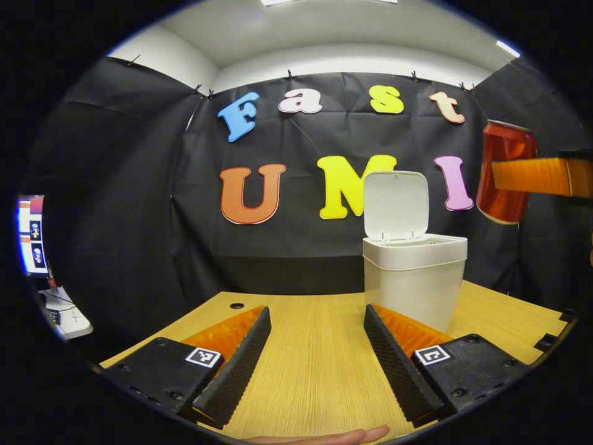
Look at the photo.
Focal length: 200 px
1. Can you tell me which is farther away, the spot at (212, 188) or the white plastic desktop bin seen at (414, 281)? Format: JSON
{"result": "spot at (212, 188)"}
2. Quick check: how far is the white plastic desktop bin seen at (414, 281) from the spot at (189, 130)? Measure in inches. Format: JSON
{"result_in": 45.6}
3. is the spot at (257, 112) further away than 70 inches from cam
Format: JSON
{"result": false}
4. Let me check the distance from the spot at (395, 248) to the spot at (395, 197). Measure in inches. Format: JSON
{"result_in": 8.4}
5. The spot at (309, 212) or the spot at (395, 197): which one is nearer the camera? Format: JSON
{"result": "spot at (395, 197)"}
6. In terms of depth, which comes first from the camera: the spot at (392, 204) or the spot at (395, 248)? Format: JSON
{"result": "spot at (395, 248)"}
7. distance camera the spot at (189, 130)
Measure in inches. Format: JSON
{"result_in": 32.5}
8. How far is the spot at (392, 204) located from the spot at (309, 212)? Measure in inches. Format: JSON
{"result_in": 14.6}
